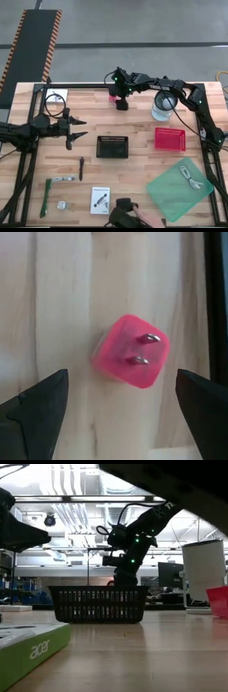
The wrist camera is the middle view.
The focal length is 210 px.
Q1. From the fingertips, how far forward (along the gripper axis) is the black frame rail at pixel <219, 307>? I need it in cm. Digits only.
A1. 6.2

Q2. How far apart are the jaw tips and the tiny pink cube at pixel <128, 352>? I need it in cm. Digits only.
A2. 1.4

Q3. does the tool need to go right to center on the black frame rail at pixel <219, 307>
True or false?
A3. True.

